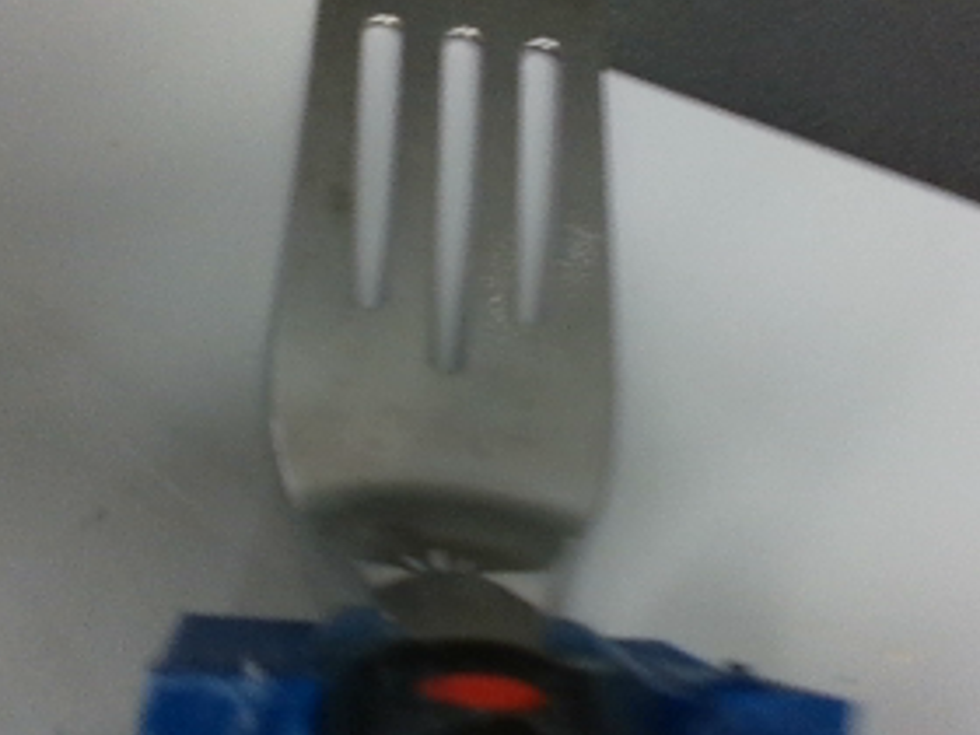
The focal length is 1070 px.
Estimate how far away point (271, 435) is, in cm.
12.6
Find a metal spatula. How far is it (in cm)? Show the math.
Pixel: (439, 425)
Endpoints: (285, 260), (607, 260)
Span in pixels = 607 - 285 = 322 px
True span: about 4.2 cm
Distance from the camera = focal length * true span / span in pixels = 1070 * 4.2 / 322 = 14.0 cm
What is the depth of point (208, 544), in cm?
12.0
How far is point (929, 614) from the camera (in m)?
0.135
